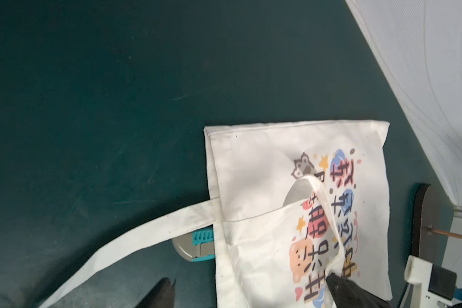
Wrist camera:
Query: Guess how far the teal knife at column 201, row 246 is from the lens.
Result: 0.260 m
Query: Sideways move to line up with the teal knife at column 201, row 246, please.
Result: 0.063 m left
